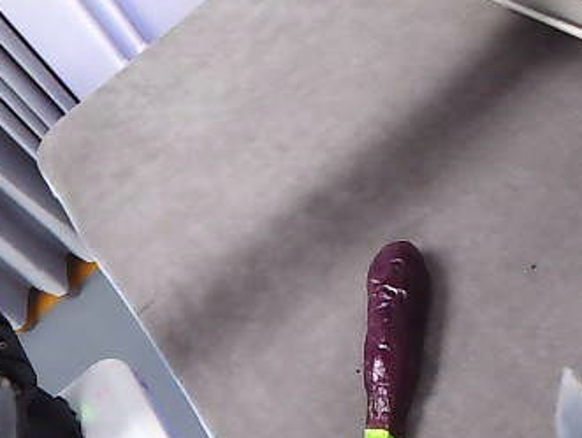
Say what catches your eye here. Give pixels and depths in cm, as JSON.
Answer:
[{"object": "eggplant", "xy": [392, 343], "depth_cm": 52.7}]

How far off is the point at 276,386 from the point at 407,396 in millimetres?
107

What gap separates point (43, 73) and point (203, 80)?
2.685 ft

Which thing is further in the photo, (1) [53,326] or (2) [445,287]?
(1) [53,326]

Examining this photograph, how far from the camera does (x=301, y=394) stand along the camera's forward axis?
569 mm

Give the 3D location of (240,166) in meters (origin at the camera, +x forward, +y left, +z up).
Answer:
(0.740, 0.048, 0.049)

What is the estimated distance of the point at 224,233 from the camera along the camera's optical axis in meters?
0.70

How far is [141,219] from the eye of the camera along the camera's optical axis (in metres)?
0.76

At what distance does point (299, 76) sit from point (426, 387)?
1.193 feet

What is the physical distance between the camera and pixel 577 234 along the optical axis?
0.55 m

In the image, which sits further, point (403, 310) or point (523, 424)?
point (403, 310)

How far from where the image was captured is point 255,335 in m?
0.62

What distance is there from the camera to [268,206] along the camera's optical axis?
2.280 ft

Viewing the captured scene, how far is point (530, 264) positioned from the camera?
0.55 metres

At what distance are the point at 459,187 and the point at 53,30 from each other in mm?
1114

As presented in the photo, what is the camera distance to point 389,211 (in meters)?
0.63

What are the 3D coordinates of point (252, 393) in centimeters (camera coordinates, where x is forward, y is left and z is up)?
(58.8, 2.9, -13.0)

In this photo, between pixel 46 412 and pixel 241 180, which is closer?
pixel 46 412
